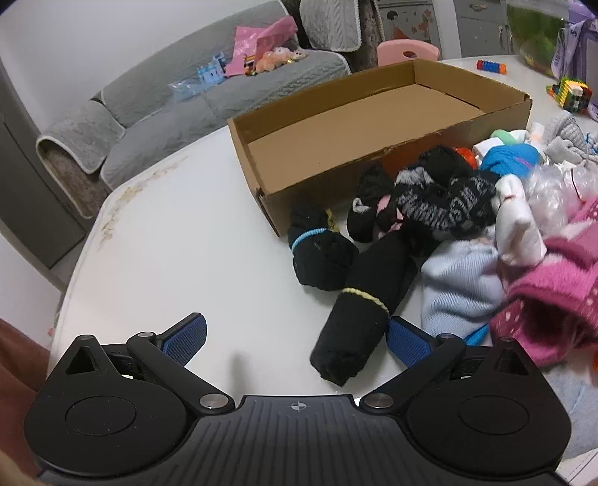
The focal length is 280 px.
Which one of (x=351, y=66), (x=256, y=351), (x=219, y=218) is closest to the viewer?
(x=256, y=351)

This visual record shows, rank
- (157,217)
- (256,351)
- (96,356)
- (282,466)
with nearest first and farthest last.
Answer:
(282,466), (96,356), (256,351), (157,217)

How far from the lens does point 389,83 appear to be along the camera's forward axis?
0.355 metres

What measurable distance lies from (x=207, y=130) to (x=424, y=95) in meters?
0.877

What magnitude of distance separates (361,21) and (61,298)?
1.903 m

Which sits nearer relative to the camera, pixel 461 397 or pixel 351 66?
pixel 461 397

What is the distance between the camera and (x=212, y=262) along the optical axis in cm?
24.1

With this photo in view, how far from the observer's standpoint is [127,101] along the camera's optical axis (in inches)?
46.25

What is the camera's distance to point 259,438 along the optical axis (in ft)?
0.159

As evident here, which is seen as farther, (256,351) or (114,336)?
(114,336)

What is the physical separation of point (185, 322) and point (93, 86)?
1868 mm

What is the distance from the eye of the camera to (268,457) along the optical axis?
0.143 feet

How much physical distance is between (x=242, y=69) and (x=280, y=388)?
1382mm

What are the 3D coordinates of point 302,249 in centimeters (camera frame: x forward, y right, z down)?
(16.5, 0.4, -0.4)

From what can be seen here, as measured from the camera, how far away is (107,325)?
0.234 meters

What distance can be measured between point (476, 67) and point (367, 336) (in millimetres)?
603

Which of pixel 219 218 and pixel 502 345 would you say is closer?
pixel 502 345

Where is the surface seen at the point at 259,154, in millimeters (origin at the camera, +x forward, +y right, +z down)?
(328, -46, -125)

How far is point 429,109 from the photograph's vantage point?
0.970 ft

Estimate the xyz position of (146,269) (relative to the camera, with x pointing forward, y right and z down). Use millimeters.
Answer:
(269, -162, 15)

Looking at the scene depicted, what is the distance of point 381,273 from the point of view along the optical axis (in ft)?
0.454

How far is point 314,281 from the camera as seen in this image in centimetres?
16.7

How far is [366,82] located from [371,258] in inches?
13.29
